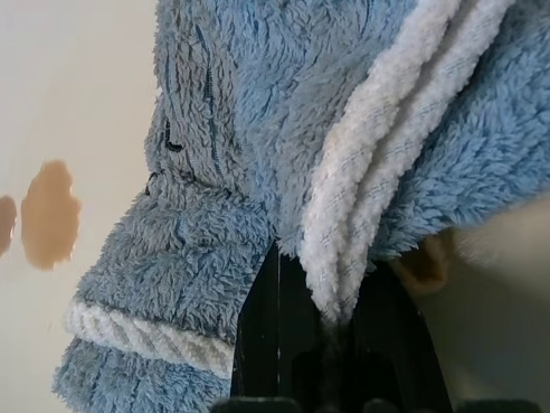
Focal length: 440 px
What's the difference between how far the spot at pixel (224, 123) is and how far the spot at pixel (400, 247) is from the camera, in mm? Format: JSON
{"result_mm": 29}
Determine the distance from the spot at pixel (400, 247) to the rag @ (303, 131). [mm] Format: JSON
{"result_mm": 34}
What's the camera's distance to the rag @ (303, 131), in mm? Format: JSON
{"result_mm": 100}
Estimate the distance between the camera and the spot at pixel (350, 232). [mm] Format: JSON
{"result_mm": 90}
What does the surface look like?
It is a smooth, pale, cream-coloured surface.
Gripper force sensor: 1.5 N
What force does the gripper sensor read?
The gripper force sensor reads 1.5 N.
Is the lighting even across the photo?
No, the left side is brighter and the lower right is in shadow.
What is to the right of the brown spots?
A fluffy blue cloth with white trim is to the right of the brown spots.
